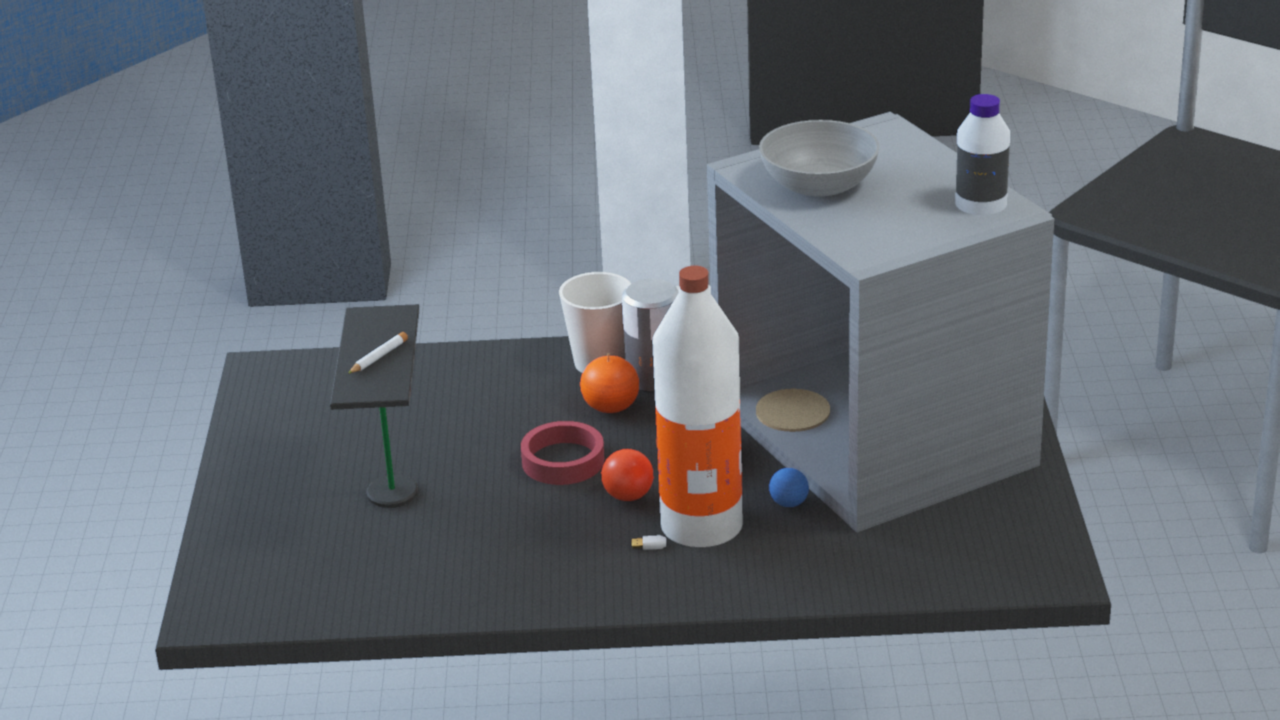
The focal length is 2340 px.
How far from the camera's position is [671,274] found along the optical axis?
13.849ft

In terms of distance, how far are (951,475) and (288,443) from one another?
2.499 feet

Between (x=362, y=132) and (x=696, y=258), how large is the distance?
698 mm

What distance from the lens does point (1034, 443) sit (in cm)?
257.4

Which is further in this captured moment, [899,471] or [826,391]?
[826,391]

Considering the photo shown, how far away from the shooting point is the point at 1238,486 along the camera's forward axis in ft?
12.288

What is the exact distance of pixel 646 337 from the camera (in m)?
2.713

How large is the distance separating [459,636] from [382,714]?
101.3 centimetres

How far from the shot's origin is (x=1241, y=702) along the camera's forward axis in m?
3.297

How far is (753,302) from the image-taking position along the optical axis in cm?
267.3

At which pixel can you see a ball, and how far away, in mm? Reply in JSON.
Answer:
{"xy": [789, 487], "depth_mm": 2519}

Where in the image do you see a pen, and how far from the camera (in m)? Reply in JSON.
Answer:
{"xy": [379, 352], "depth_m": 2.485}

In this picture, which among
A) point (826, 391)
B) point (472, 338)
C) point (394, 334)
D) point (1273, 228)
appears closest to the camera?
point (394, 334)

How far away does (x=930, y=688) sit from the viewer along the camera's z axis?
10.993ft

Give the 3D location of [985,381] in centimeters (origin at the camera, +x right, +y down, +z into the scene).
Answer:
(36.9, 2.3, 249.3)

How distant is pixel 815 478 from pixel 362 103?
1830 millimetres

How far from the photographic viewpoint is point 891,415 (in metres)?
2.447

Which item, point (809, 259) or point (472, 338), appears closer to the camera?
point (809, 259)

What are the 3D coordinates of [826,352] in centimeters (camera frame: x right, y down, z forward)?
(22.1, -0.9, 276.3)
